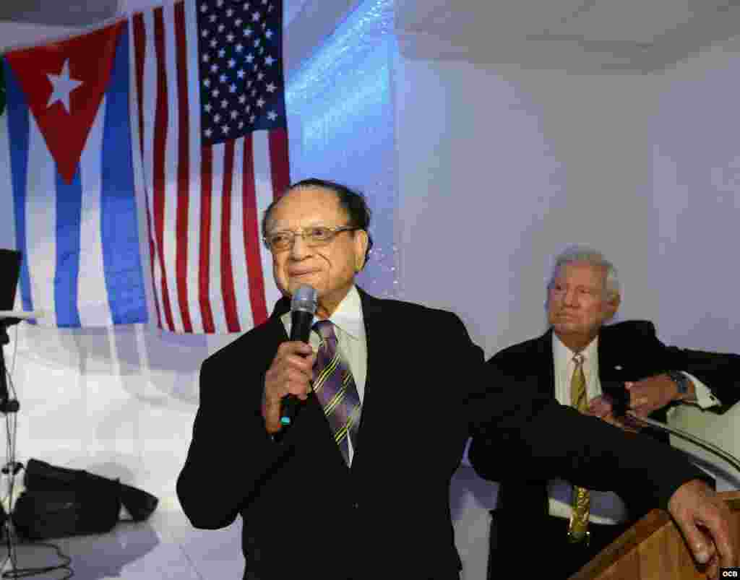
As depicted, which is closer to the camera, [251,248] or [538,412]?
[538,412]

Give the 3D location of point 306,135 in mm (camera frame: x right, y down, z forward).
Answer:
(-303, -740, 4059)

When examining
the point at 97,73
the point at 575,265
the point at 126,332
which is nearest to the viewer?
the point at 575,265

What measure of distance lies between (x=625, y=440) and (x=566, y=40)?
3.04m

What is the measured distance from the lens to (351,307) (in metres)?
1.69

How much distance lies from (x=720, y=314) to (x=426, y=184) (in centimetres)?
155

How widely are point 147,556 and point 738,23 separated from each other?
4.05 m

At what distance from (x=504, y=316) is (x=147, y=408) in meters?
3.09

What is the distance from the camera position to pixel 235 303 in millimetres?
4324

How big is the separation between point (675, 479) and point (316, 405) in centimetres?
62

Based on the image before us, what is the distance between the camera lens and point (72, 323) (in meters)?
4.74

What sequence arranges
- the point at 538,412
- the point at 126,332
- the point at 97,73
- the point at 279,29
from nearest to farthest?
the point at 538,412 < the point at 279,29 < the point at 97,73 < the point at 126,332

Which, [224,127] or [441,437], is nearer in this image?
[441,437]

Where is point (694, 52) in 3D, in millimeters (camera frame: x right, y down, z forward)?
(1568, -1148, 4094)

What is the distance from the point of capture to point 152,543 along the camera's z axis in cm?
498

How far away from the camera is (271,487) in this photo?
150cm

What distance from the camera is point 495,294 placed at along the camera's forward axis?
3902 millimetres

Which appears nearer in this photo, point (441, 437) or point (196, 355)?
point (441, 437)

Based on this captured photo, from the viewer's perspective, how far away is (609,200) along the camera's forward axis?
4.15 meters

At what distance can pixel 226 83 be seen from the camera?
4.00m

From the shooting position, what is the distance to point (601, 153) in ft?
13.6

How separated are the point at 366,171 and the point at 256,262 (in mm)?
933

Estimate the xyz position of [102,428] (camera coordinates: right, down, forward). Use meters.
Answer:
(-1.86, 0.96, 5.90)
